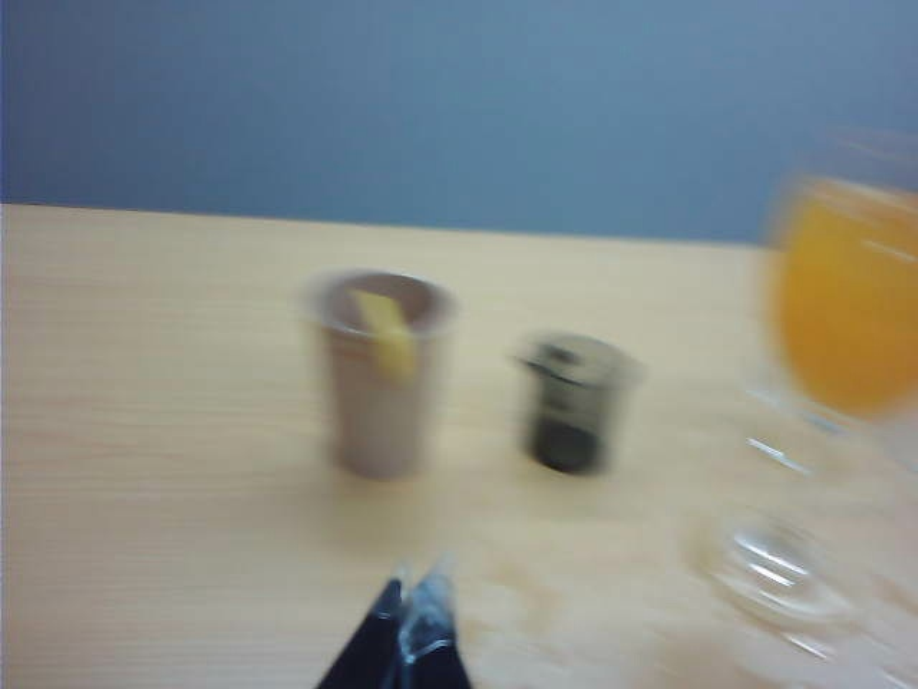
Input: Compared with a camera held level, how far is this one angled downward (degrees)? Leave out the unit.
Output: 29
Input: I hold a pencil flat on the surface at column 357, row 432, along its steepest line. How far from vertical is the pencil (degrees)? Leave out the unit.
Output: 8
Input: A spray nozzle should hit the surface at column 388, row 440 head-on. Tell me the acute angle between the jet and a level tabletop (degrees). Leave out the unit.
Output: 7
